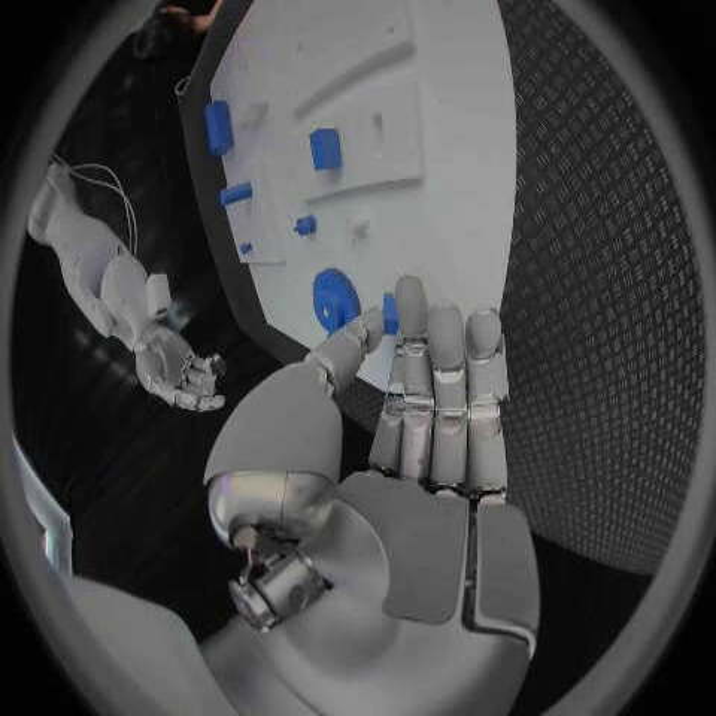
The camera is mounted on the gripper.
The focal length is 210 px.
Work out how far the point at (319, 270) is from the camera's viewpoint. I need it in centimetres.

20 centimetres.

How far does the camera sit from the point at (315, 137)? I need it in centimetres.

10 centimetres.

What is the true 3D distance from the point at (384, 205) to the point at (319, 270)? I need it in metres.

0.09 metres.

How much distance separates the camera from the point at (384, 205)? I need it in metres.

0.12 metres.

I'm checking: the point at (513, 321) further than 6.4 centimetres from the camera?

Yes.

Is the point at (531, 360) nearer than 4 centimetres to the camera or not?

No.

